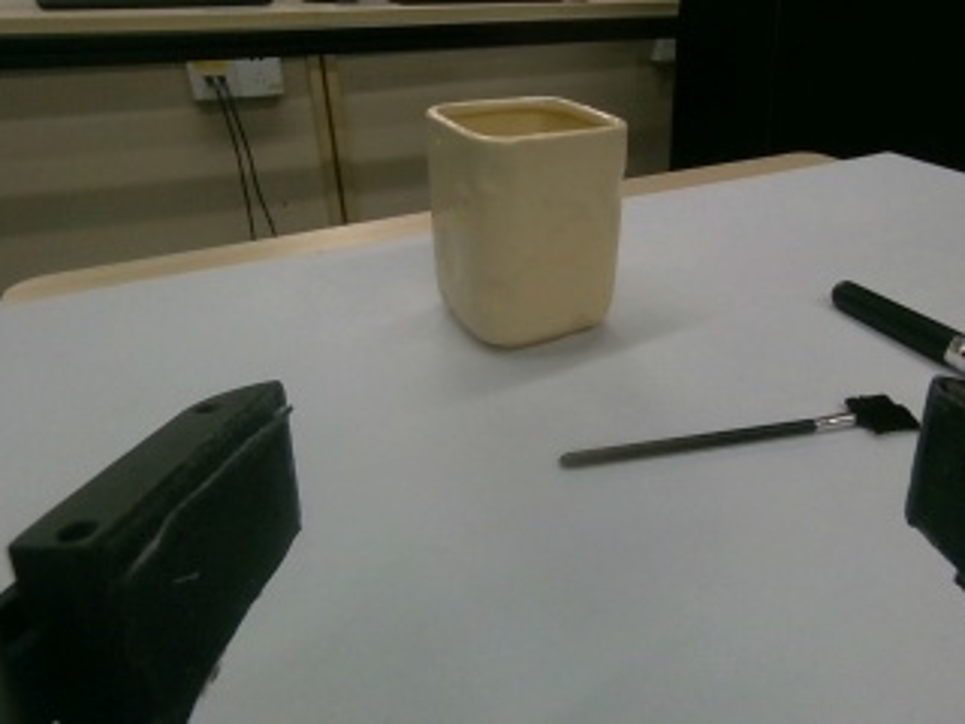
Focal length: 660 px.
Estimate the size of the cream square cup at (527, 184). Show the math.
True size ≈ 13.5 cm
Edge pixels: (527, 98), (527, 342)
Size in the image = 342 - 98 = 244 px
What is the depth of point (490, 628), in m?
0.201
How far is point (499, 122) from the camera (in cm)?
35.1
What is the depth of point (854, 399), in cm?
30.1
